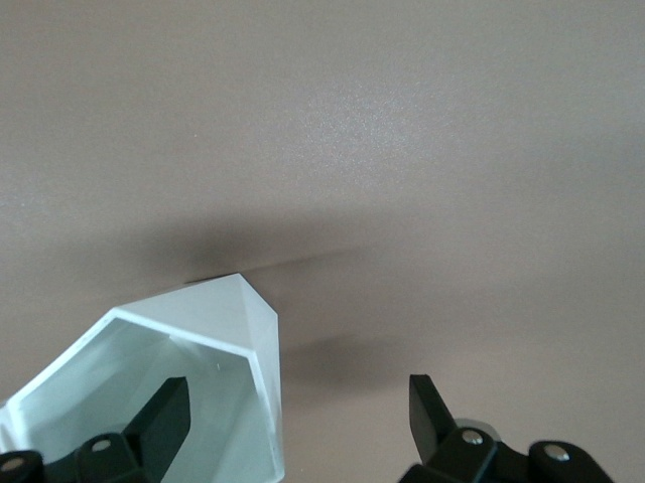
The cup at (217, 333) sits 4.4 centimeters from the gripper's fingertips.
